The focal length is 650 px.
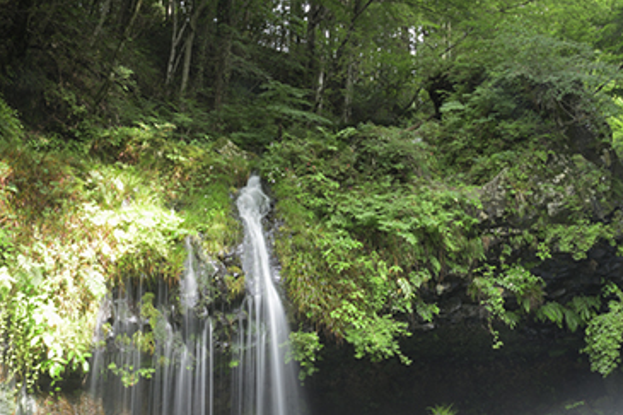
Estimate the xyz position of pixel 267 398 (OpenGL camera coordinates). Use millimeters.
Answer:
(-622, -2536, -8926)

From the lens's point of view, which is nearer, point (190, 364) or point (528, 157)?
point (190, 364)

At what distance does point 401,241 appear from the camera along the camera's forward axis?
9413 millimetres

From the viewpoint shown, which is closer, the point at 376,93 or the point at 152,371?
the point at 152,371

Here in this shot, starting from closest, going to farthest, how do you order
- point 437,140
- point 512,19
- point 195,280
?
1. point 195,280
2. point 437,140
3. point 512,19

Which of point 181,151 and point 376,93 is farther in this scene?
point 376,93

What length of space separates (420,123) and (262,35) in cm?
855

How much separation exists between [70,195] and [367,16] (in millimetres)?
10255

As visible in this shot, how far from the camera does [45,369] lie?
7.55 meters

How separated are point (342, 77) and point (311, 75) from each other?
0.84 meters

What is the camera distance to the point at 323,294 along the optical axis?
887 centimetres

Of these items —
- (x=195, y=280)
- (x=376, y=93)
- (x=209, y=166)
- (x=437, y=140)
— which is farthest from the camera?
(x=376, y=93)

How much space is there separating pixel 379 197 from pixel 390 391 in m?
3.06

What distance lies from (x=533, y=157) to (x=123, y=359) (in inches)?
277

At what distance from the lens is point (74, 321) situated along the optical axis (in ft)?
24.2

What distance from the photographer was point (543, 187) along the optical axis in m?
10.4

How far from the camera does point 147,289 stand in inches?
324

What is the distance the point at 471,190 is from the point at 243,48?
26.6 feet

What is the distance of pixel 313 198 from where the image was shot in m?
9.77

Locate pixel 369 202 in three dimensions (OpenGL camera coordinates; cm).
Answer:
(83, 9, -971)

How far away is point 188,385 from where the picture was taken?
8.51 meters

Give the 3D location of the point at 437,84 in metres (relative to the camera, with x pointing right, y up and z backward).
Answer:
(2.69, 2.67, -14.19)

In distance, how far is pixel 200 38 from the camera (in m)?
16.3
